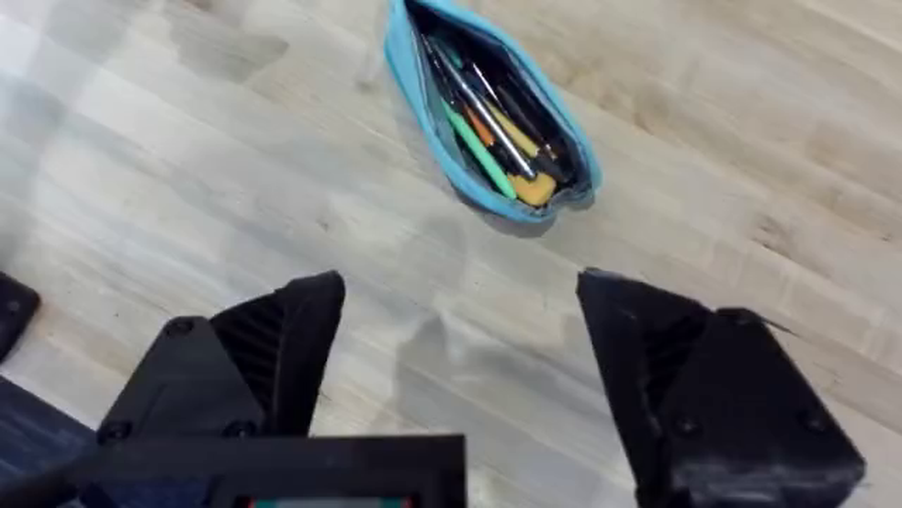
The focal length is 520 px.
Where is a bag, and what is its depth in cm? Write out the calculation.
Position in the image: (433, 28)
Endpoints: (427, 142), (538, 68)
Apparent size = √((538 − 427)² + (142 − 68)²) = 133 px
Physical size ≈ 9.7 cm
Depth = focal length × physical size / apparent size = 520 × 9.7 / 133 = 37.9 cm
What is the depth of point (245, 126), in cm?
46.4
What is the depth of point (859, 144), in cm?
46.1
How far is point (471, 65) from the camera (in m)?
0.430
